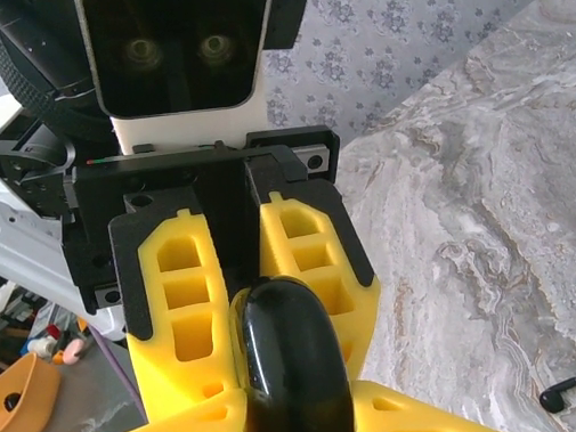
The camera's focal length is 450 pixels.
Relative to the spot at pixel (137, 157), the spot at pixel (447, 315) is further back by 0.276 m.
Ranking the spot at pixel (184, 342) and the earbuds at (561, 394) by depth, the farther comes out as the earbuds at (561, 394).
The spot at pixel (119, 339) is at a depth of 0.475 m.
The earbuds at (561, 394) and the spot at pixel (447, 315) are 0.119 m apart.
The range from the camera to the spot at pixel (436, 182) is 0.544 m.
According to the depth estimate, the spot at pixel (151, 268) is 0.113 m from the camera.
